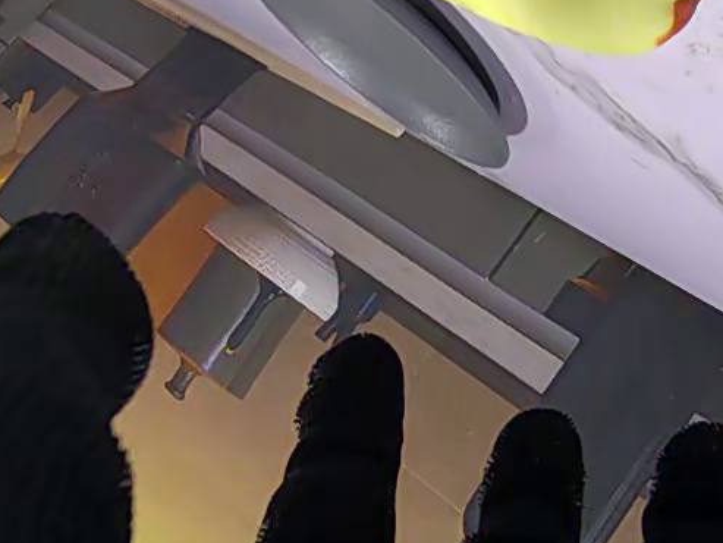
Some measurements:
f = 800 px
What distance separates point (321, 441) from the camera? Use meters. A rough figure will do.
0.13m
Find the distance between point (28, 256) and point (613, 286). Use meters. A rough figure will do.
0.48m
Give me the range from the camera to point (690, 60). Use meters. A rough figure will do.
0.24m
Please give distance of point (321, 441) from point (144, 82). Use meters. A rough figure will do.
0.75m
